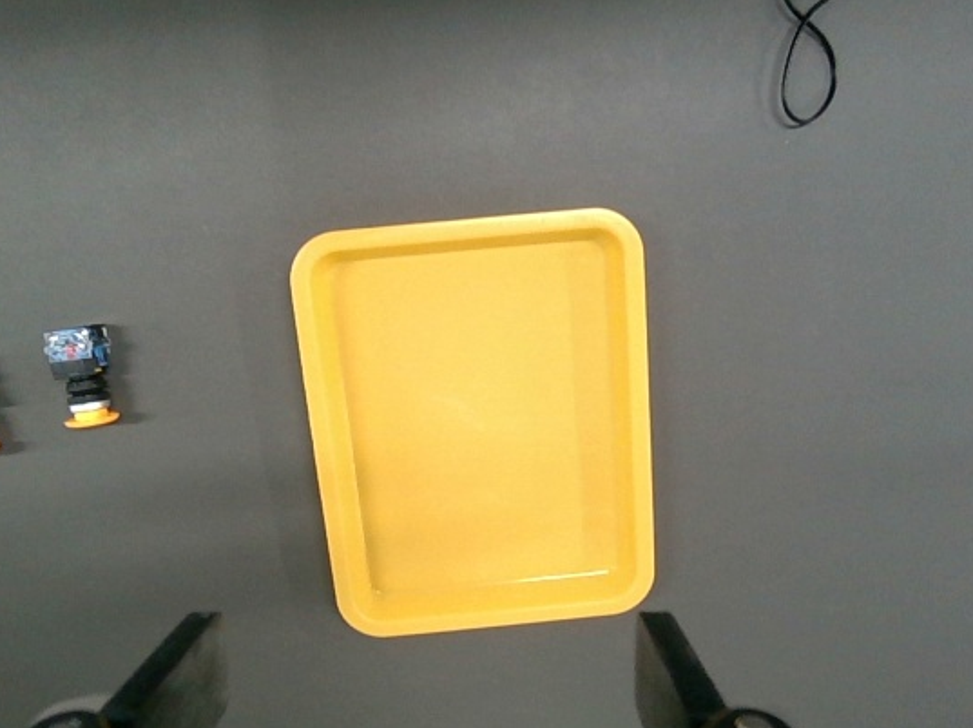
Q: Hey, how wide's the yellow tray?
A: Approximately 26.3 cm.
